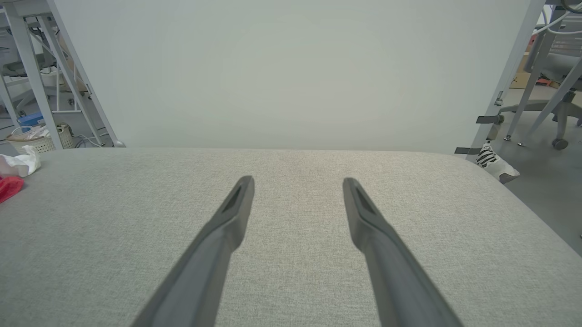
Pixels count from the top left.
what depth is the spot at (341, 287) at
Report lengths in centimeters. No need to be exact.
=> 22 cm.
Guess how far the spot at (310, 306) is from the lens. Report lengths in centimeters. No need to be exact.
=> 21 cm.
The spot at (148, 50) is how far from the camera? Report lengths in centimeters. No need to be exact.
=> 61 cm.
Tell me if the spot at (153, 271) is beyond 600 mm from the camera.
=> No.
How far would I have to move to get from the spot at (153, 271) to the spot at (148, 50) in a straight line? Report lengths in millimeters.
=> 628 mm.
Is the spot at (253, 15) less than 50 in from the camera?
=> Yes.
